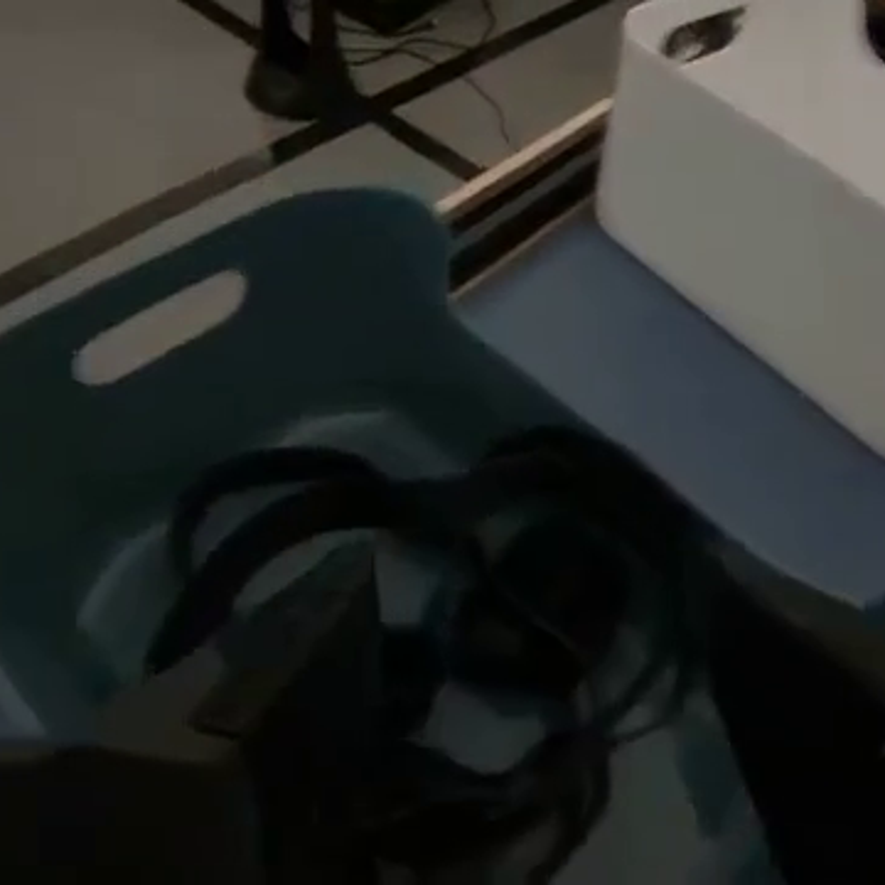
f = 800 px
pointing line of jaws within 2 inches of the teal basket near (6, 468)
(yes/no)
No
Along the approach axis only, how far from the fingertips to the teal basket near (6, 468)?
66 millimeters
